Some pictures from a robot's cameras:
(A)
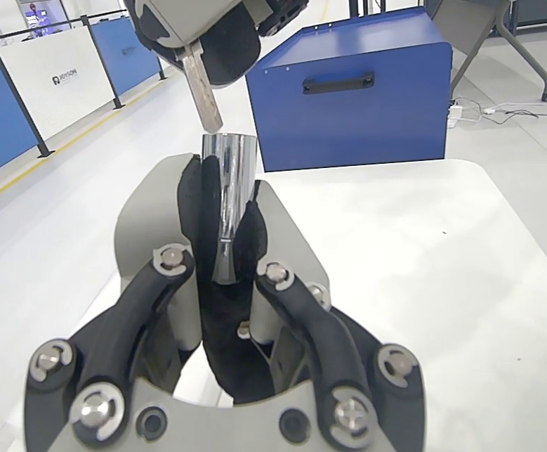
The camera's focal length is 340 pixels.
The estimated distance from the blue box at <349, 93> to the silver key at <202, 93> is 653 mm.
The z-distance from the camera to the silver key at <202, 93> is 111 mm.
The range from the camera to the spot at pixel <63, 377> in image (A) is 66 mm.
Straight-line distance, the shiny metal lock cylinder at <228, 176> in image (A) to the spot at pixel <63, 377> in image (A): 71 mm.
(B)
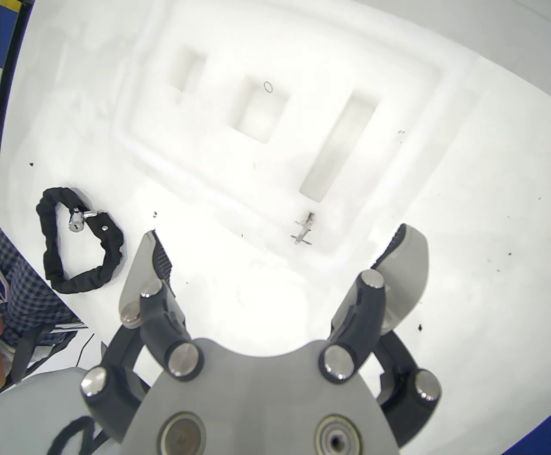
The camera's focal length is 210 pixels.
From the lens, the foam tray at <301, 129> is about 185 mm away.
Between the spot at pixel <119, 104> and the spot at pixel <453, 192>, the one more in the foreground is the spot at pixel <453, 192>.
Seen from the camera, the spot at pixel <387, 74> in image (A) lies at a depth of 659 mm.
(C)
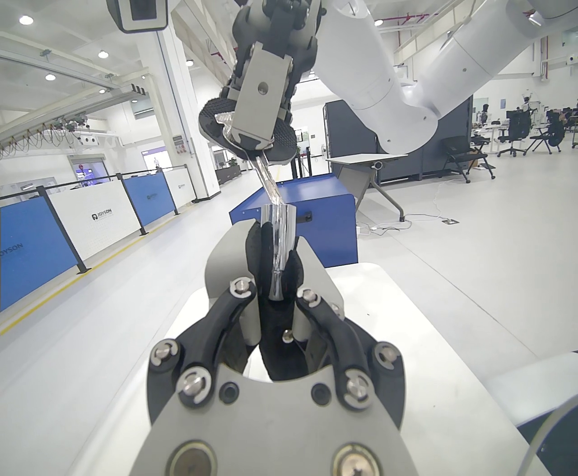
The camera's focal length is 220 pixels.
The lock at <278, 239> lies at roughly 109 mm from the camera.
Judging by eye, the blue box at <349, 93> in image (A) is 695 mm from the camera.
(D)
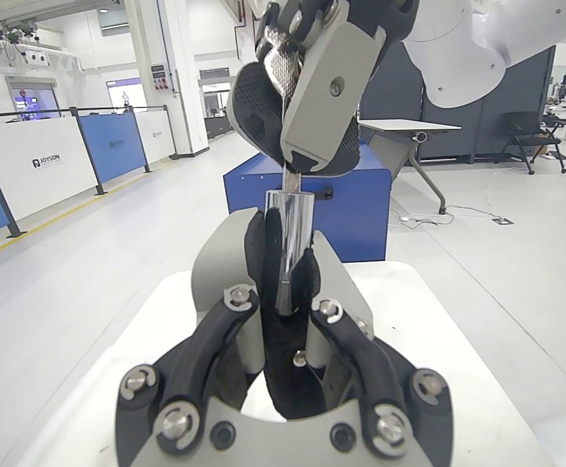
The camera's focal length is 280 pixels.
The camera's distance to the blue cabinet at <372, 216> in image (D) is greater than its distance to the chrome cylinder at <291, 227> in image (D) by 581 mm.
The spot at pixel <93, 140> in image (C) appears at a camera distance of 5087 mm.
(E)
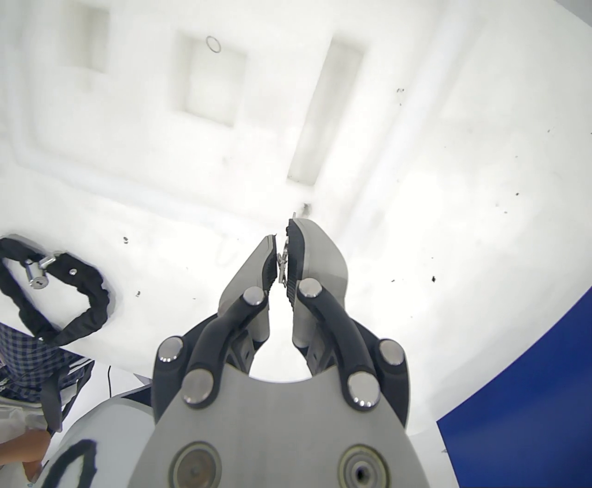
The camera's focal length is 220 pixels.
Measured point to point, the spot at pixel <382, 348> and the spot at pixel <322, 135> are 137 mm apart.
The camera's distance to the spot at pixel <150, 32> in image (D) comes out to 4797 mm.
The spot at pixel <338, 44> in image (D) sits 90 mm from the camera.
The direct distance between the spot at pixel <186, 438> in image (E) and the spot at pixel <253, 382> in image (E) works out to 20 mm.
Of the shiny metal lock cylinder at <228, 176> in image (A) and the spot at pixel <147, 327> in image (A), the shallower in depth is the spot at pixel <147, 327> in image (A).
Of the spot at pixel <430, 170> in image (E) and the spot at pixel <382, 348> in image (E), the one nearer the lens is the spot at pixel <382, 348> in image (E).
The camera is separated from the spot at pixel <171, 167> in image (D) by 5510 mm.
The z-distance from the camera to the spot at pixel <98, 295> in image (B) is 347 mm.
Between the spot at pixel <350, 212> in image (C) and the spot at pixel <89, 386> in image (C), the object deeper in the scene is the spot at pixel <89, 386> in image (C).
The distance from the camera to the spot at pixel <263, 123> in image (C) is 108 mm.
